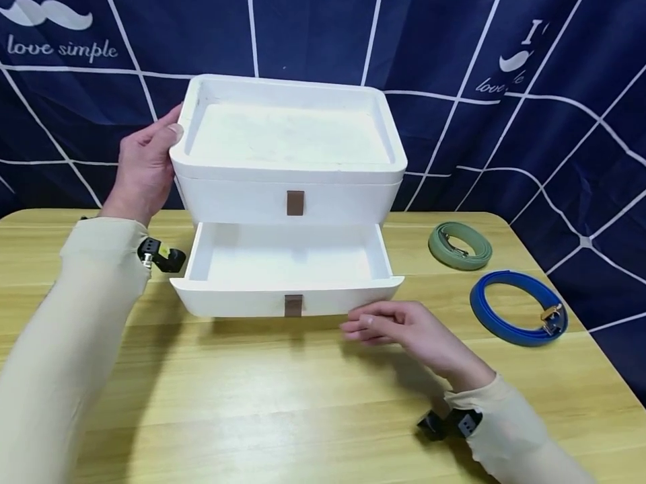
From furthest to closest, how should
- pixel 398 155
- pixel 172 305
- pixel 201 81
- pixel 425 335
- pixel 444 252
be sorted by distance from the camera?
1. pixel 444 252
2. pixel 172 305
3. pixel 201 81
4. pixel 398 155
5. pixel 425 335

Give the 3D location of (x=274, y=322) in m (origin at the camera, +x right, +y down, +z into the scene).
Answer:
(-0.073, 0.136, 0.478)

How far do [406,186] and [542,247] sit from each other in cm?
30.3

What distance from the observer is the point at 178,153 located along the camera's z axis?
1.144ft

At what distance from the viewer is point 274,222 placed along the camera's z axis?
414 millimetres

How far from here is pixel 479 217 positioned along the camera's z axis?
720 mm

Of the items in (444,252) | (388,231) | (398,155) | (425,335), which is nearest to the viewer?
(425,335)

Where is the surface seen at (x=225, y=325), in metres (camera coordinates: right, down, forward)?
(-0.144, 0.138, 0.470)

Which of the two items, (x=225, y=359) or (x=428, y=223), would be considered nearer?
(x=225, y=359)

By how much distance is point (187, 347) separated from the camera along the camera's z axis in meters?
0.45

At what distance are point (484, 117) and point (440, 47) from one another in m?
0.17

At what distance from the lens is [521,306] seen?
1.814 feet

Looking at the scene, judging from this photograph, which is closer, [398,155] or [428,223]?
[398,155]

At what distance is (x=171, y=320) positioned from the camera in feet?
1.53

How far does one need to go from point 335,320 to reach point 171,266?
252mm

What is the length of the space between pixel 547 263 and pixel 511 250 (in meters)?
0.07

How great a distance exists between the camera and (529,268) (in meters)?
0.62

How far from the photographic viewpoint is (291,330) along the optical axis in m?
0.47

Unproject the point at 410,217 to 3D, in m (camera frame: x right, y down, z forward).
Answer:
(0.196, -0.062, 0.692)

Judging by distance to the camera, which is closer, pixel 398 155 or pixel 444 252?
pixel 398 155

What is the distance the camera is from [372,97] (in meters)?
0.47

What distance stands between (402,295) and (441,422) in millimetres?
243

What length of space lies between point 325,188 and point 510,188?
48.7cm
